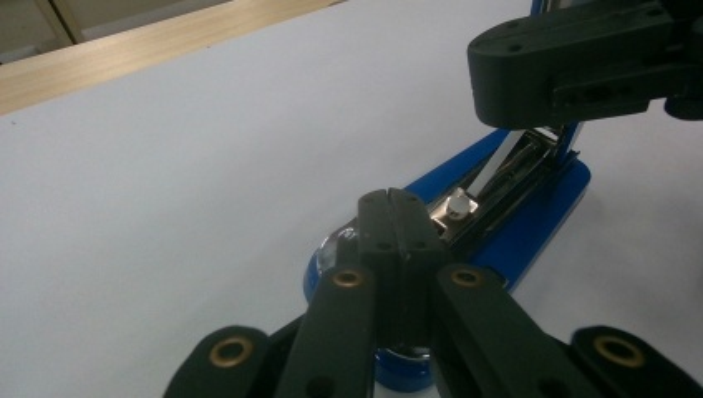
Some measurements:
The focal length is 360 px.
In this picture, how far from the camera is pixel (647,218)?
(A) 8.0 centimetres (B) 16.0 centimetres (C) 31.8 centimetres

B

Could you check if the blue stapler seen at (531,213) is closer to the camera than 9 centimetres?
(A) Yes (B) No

B

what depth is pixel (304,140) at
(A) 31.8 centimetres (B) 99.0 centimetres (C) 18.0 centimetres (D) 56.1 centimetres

C

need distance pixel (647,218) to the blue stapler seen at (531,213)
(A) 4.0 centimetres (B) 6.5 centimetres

B

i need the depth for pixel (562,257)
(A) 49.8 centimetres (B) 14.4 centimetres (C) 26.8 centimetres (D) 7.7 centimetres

B

